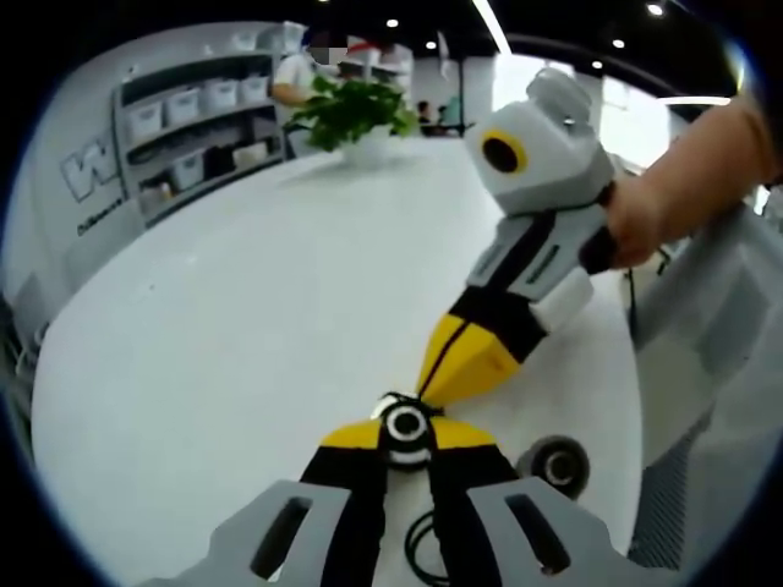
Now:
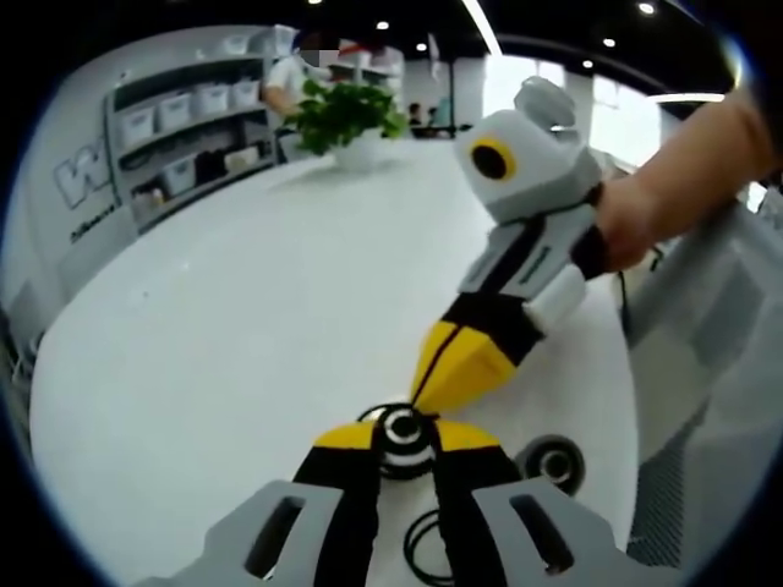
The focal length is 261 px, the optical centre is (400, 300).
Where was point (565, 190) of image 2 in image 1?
[578, 186]
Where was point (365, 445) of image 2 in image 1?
[372, 445]
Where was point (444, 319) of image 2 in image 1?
[452, 313]
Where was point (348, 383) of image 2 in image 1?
[353, 378]
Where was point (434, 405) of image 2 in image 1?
[440, 401]
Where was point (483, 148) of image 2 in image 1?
[495, 141]
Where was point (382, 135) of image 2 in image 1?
[391, 132]
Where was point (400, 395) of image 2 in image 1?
[407, 390]
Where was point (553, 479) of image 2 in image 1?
[555, 481]
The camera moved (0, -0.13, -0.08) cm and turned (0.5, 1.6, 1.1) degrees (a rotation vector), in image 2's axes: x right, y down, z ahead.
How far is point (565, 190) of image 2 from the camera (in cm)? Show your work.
In image 1: (578, 186)
Lens distortion: too large to triangulate
Depth by eye ≈ 10.1 cm
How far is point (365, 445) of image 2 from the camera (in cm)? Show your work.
In image 1: (372, 445)
Lens distortion: too large to triangulate
Depth by eye ≈ 8.5 cm
